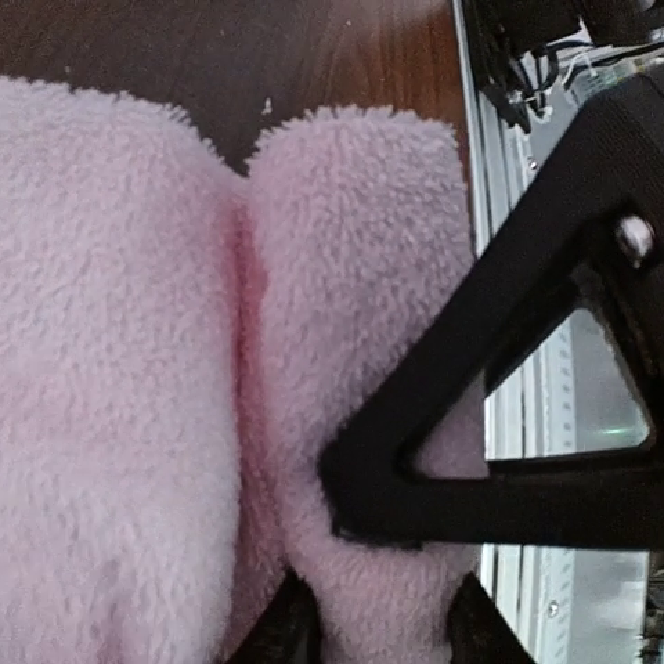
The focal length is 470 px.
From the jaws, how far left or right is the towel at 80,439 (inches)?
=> 1.7 in to the left
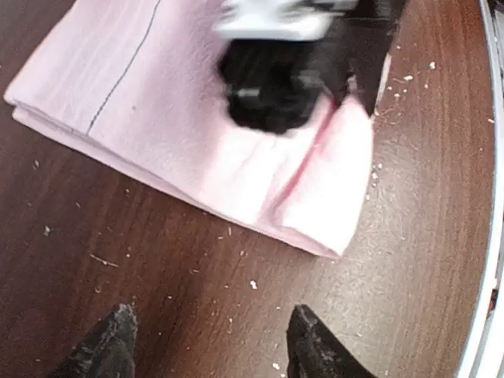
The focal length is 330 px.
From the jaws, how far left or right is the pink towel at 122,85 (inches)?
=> 2.5 in to the left
